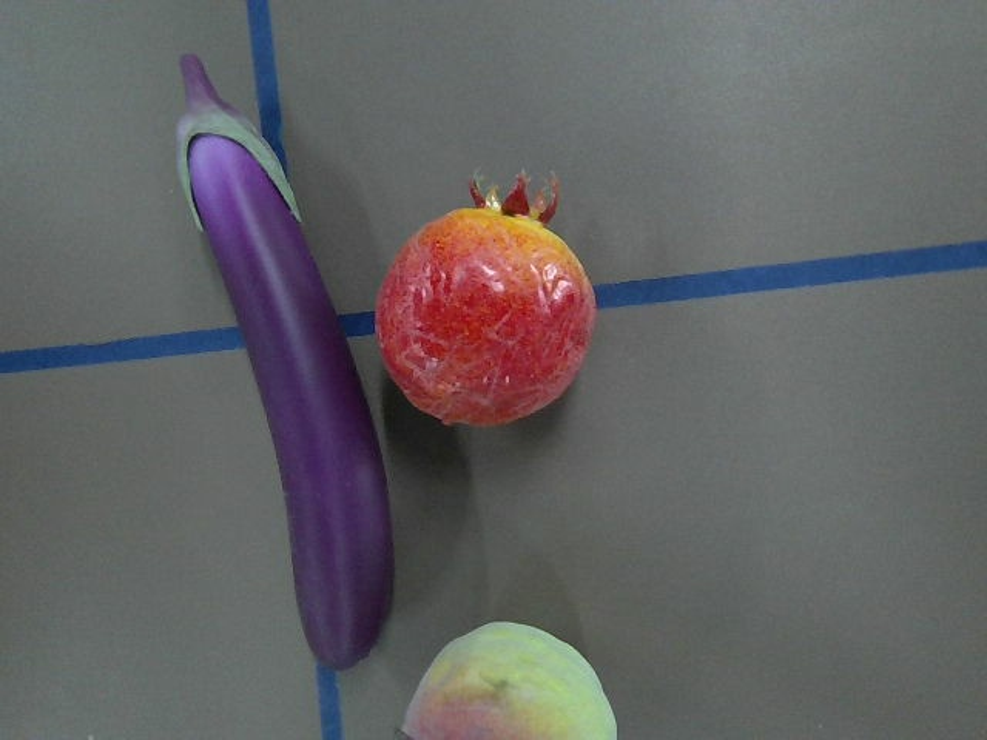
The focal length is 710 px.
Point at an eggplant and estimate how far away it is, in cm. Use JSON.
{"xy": [327, 447], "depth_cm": 27.6}
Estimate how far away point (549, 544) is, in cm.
29.9
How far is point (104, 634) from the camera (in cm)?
33.2
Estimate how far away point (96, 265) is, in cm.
32.7
